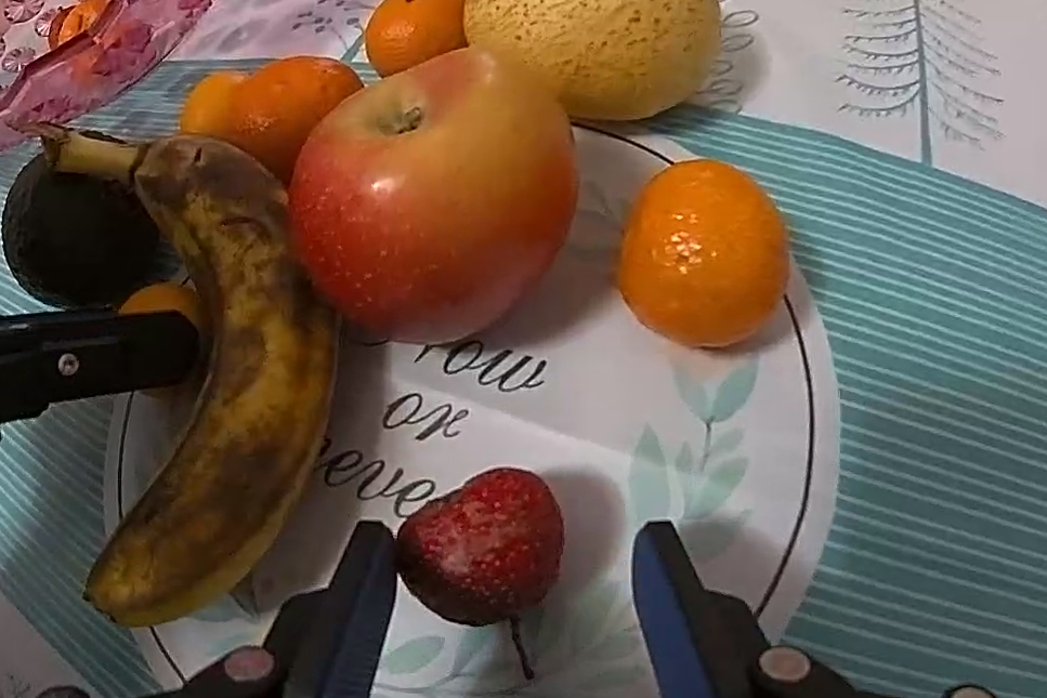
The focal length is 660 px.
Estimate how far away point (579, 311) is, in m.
0.166
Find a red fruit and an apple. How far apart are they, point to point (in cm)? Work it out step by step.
Red fruit: pixel (478, 550), depth ≈ 11.3 cm
Apple: pixel (435, 188), depth ≈ 12.1 cm
Offset across the image ≈ 6.6 cm
Depth offset = 12.1 - 11.3 = 0.8 cm
Distance = √(offset across the image² + depth offset²) = √(6.6² + 0.8²) = 6.6 cm
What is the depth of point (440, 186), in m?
0.121
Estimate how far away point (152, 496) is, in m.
0.124
